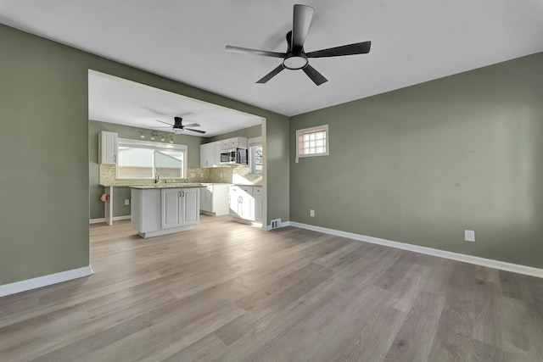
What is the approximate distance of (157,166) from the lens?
6.34m

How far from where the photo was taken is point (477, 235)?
2717mm

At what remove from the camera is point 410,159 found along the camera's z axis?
3234mm

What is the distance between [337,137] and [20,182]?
13.7 ft

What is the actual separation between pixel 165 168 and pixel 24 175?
4.54 metres

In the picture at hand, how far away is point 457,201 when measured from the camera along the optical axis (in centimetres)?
286

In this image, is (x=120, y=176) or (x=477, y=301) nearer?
(x=477, y=301)

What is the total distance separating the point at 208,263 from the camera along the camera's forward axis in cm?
270

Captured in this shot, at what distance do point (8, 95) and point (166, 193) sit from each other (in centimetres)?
227

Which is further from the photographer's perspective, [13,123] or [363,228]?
[363,228]

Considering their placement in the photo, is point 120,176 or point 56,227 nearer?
point 56,227

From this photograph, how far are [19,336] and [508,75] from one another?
16.8 feet

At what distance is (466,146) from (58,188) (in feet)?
15.6

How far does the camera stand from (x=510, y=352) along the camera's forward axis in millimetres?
1338

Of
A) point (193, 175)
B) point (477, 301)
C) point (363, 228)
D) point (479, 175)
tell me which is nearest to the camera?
point (477, 301)

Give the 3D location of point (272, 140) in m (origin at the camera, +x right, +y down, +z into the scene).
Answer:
(0.03, -0.85, 4.55)

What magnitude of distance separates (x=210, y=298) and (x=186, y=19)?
8.14 ft

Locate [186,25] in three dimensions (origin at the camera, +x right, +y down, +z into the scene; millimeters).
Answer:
(-782, -1431, 1991)

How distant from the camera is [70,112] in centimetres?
228

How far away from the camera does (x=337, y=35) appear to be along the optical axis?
6.95 ft

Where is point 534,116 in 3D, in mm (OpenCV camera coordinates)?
(2911, -715, 2408)

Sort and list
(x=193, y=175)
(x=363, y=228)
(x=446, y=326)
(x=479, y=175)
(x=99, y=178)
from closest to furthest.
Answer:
(x=446, y=326), (x=479, y=175), (x=363, y=228), (x=99, y=178), (x=193, y=175)

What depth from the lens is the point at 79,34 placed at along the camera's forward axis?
2.10m
